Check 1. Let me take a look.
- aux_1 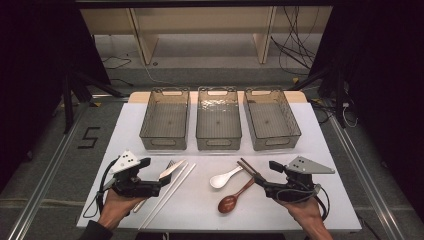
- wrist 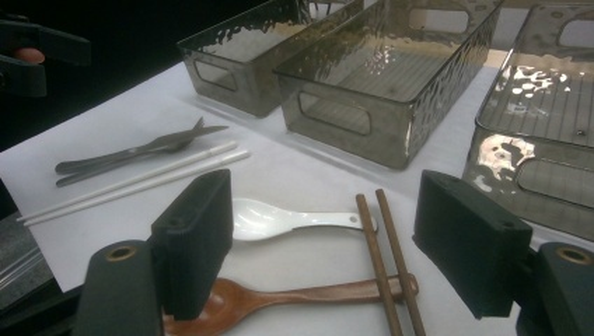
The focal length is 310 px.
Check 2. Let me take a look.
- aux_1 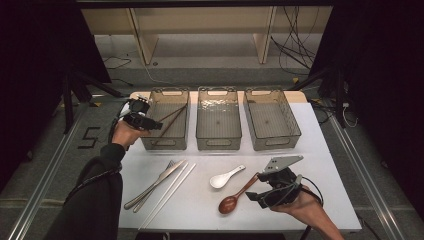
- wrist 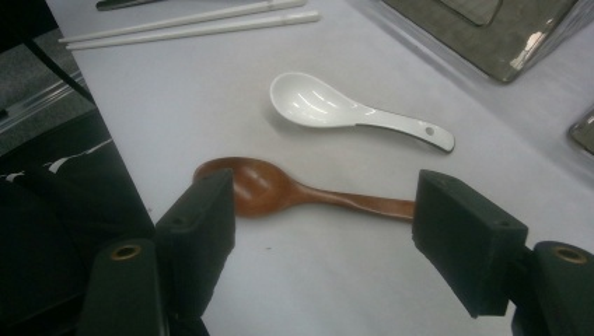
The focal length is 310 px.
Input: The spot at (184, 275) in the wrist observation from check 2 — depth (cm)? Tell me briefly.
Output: 6.7 centimeters or so.
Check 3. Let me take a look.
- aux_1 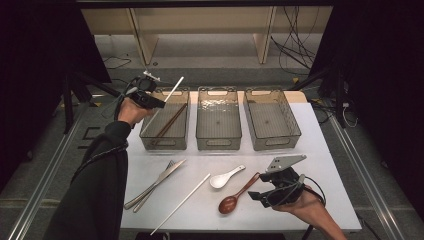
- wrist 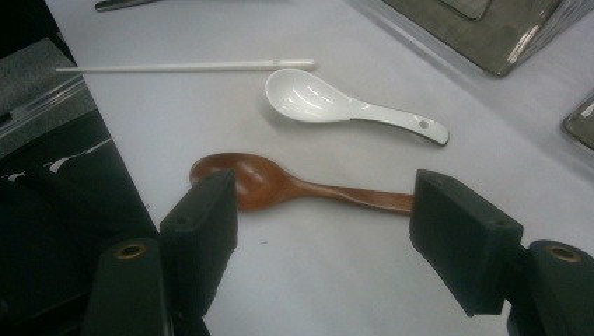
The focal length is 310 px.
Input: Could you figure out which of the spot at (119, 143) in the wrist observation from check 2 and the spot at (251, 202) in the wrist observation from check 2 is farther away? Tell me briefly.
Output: The spot at (119, 143) in the wrist observation from check 2 is the more distant one.
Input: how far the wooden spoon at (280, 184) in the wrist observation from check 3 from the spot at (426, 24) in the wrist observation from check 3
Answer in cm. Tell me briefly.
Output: roughly 18.3 centimeters
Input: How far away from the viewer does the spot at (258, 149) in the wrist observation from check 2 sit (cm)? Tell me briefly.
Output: The depth is 22.7 centimeters.
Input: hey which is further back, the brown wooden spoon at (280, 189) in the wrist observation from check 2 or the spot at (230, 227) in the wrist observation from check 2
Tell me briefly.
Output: That would be the brown wooden spoon at (280, 189) in the wrist observation from check 2.
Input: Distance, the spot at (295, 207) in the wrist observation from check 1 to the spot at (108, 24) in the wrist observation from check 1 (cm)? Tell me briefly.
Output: I get 57.1 centimeters.
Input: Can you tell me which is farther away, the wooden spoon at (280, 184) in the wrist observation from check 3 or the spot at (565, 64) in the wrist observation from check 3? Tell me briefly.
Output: The spot at (565, 64) in the wrist observation from check 3, it's more distant.
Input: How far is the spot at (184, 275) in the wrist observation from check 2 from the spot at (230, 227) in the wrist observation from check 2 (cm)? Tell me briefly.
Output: About 3.0 centimeters apart.
